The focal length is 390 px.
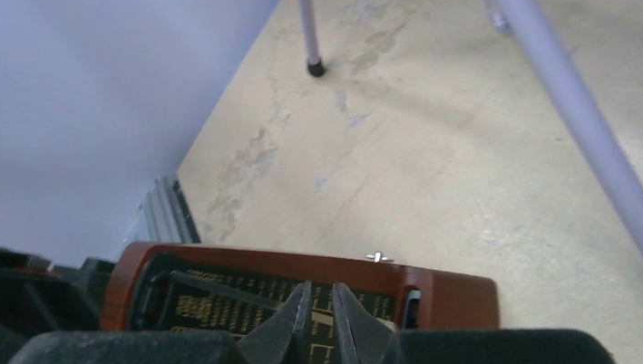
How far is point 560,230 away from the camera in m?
0.23

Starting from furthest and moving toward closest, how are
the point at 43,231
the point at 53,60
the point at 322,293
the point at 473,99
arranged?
the point at 43,231 → the point at 53,60 → the point at 473,99 → the point at 322,293

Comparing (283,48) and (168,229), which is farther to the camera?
(168,229)

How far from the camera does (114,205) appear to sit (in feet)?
2.28

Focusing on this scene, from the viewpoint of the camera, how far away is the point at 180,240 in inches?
22.65

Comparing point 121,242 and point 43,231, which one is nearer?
point 43,231

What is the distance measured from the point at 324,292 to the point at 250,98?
452 millimetres

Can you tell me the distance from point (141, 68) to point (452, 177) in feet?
1.69

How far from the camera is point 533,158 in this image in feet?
0.83

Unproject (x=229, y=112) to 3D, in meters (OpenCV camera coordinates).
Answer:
(-0.141, -0.106, 0.612)

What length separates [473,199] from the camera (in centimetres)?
27.2

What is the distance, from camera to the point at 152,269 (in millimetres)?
158

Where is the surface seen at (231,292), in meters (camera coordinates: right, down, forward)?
(-0.038, 0.047, 0.164)

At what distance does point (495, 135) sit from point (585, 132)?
12.2 centimetres

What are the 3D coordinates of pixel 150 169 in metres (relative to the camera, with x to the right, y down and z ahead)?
(-0.299, -0.021, 0.691)

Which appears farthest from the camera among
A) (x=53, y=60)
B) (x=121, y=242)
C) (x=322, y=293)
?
(x=121, y=242)

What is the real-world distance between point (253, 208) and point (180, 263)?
0.31 metres

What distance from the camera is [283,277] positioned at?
0.17 meters

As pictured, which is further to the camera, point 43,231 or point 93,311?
point 43,231

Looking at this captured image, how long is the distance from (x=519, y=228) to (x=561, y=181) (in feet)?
0.12

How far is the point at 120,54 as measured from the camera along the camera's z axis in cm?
58.6

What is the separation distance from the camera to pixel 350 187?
1.196ft

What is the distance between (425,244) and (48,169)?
1.989ft
